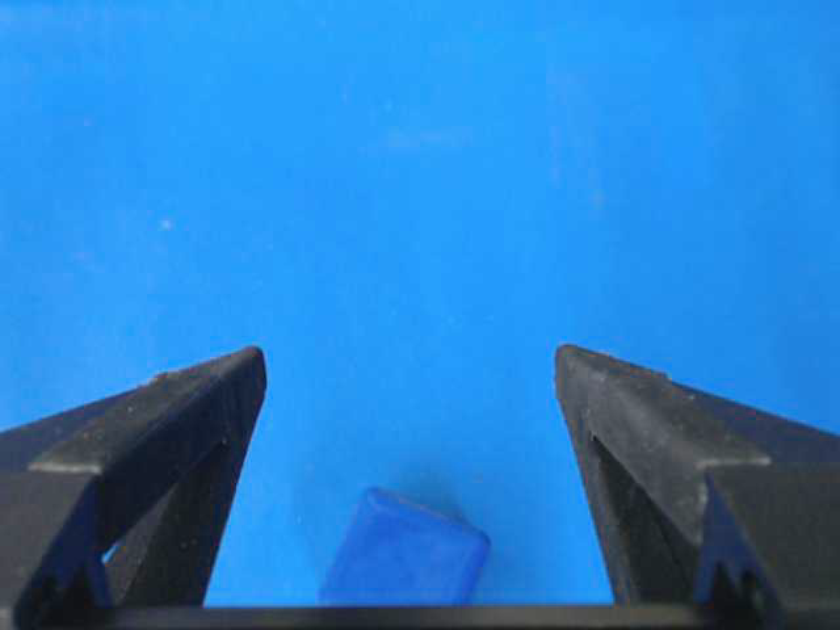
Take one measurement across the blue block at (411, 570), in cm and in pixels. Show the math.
Actual span ≈ 3.8 cm
Edges: (344, 543), (470, 594)
Span in pixels = √((470 − 344)² + (594 − 543)²) = 136 px
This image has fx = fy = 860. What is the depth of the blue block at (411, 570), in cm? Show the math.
Distance from the camera = focal length × actual span / span in pixels = 860 × 3.8 / 136 = 24.0 cm
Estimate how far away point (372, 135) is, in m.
0.323
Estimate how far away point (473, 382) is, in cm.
29.9
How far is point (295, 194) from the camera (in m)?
0.316
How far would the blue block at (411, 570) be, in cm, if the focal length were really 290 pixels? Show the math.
Distance from the camera = focal length × actual span / span in pixels = 290 × 3.8 / 136 = 8.1 cm
